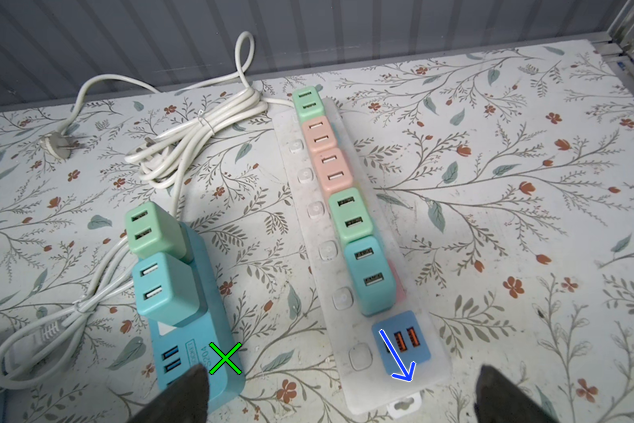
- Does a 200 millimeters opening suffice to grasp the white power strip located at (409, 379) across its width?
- Yes
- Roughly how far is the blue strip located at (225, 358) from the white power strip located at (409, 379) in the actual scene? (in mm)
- Approximately 139 millimeters
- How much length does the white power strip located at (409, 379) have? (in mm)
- Approximately 264 millimeters
